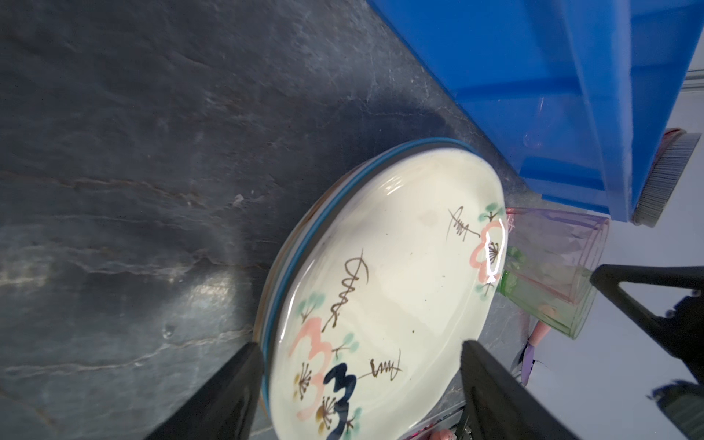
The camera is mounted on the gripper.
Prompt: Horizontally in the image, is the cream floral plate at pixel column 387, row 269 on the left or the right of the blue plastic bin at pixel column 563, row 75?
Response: Left

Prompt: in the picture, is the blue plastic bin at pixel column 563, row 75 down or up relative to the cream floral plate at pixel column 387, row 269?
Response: Up

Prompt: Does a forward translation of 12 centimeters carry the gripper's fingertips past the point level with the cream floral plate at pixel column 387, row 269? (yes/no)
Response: Yes

